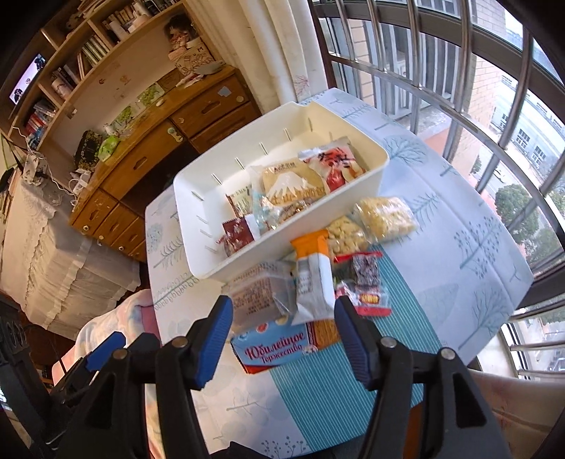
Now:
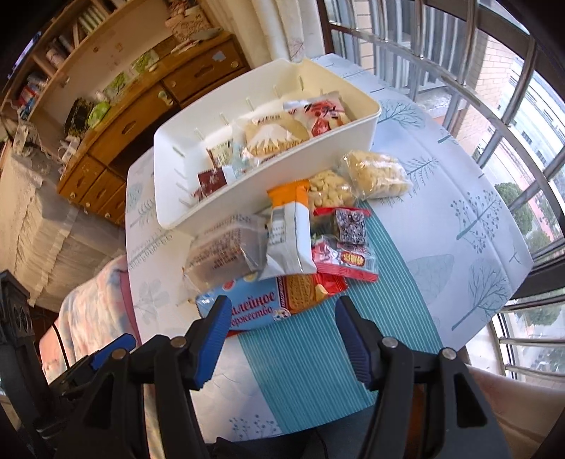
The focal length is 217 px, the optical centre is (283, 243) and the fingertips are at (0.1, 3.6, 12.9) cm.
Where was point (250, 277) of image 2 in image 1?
[281, 320]
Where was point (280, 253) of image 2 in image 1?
[309, 301]
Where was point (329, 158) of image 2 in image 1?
[344, 207]
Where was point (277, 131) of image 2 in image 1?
[293, 179]
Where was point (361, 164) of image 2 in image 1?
[373, 211]
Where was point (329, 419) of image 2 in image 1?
[353, 435]
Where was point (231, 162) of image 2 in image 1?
[252, 211]
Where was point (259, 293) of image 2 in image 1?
[289, 334]
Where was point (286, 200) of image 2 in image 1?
[309, 250]
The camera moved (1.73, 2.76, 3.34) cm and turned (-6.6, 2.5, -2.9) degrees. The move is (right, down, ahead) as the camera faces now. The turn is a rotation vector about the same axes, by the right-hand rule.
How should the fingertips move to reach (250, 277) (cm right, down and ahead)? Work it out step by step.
In image 1: (281, 320)
Lens distortion: small
Corrected for the turn = (281, 320) rotated by (6.6, -2.5, 2.9) degrees = (269, 293)
Disparity in x = 269 − 250 = 19 px
Pixels from centre = 269 − 283 = -14 px
Depth = (focal length × move right − pixels from centre × move ahead) / disparity = (217 × 1.73 − (-14) × 3.34) / 19 = (375.41 − (-46.76)) / 19 = 422.17 / 19 = 22.2 cm
Right of the camera = (x − centre x) × depth / focal length = (250 − 283) × 22.2 / 217 = -3.4 cm
Down from the camera = (y − centre y) × depth / focal length = (277 − 243) × 22.2 / 217 = 3.5 cm
Offset = (right, down, depth) − fingertips = (-3.4, 3.5, 22.2) − (0.1, 3.6, 12.9) = (-3.5, -0.1, 9.3) cm
Would closing now pinch that exact spot? no
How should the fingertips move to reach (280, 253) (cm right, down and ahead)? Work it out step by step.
In image 1: (309, 301)
Lens distortion: too large to triangulate
Depth ≈ 19.6 cm
Right of the camera = (x − centre x) × depth / focal length = (280 − 283) × 19.6 / 217 = -0.3 cm
Down from the camera = (y − centre y) × depth / focal length = (253 − 243) × 19.6 / 217 = 0.9 cm
Offset = (right, down, depth) − fingertips = (-0.3, 0.9, 19.6) − (0.1, 3.6, 12.9) = (-0.4, -2.7, 6.7) cm
Would closing now pinch that exact spot? no
